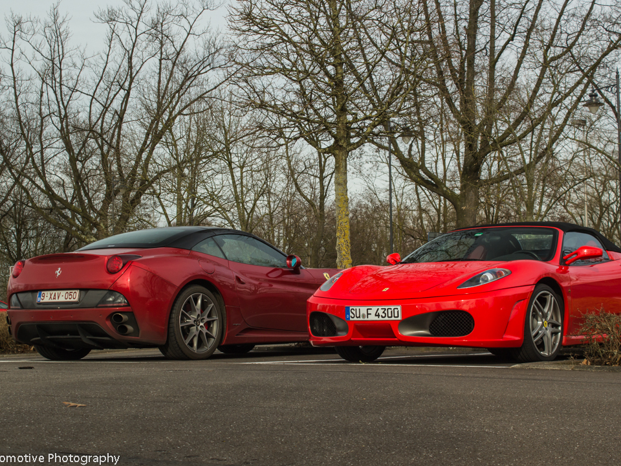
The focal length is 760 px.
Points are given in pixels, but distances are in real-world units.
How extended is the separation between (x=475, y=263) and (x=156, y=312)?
2.89 m

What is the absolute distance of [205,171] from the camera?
27565 millimetres

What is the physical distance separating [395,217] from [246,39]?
33737 millimetres

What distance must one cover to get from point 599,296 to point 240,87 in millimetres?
9620

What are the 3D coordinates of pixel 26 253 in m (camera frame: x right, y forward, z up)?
(-18.75, 50.34, -1.35)

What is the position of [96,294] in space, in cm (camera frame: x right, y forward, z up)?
(-192, 681, -55)

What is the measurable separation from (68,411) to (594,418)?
2.43 m

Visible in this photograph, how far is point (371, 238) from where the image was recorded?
2100 inches

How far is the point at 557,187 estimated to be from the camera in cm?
2268

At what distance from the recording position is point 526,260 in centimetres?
662

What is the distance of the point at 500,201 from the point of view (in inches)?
837

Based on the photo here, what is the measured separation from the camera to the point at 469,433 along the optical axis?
314cm

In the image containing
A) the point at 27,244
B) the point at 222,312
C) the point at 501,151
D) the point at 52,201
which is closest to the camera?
the point at 222,312

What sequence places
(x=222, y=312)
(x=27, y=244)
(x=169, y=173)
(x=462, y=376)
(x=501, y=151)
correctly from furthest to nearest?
(x=27, y=244) > (x=169, y=173) > (x=501, y=151) > (x=222, y=312) > (x=462, y=376)

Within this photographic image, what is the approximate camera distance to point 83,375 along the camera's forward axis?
5.16 m

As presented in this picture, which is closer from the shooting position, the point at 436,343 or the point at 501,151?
the point at 436,343

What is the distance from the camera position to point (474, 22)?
21.8 metres

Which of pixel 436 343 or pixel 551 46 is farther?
pixel 551 46

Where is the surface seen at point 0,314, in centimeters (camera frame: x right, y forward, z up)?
(-520, 1279, -136)

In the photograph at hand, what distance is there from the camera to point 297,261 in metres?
8.82

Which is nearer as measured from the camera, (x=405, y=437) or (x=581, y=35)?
(x=405, y=437)

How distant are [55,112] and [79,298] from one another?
1078 inches

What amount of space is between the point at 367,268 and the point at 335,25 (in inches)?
337
